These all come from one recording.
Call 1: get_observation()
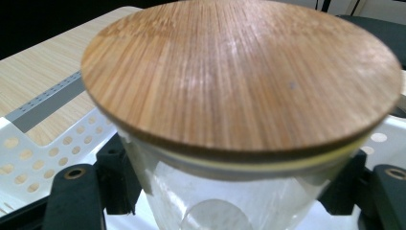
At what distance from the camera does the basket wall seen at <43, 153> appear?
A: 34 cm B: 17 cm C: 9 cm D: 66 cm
B: 17 cm
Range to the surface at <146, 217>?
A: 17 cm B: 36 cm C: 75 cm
A: 17 cm
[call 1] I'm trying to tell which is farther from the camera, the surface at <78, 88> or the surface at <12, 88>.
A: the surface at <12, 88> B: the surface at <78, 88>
A: the surface at <12, 88>
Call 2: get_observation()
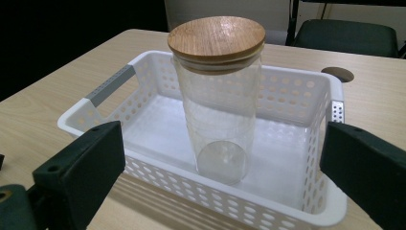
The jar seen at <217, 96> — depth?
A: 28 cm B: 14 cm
B: 14 cm
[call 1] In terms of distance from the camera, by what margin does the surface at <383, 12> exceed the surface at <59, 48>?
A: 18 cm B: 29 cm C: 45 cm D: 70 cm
D: 70 cm
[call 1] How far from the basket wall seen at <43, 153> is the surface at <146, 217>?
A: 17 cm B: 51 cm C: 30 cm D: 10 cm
D: 10 cm
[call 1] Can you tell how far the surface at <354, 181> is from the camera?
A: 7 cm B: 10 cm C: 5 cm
A: 7 cm
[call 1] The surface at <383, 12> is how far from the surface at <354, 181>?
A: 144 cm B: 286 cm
A: 144 cm
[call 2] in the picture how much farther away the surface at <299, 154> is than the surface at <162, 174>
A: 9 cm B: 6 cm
B: 6 cm
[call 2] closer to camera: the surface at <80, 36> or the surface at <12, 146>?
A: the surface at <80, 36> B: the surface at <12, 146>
B: the surface at <12, 146>
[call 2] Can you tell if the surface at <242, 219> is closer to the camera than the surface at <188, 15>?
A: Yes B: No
A: Yes
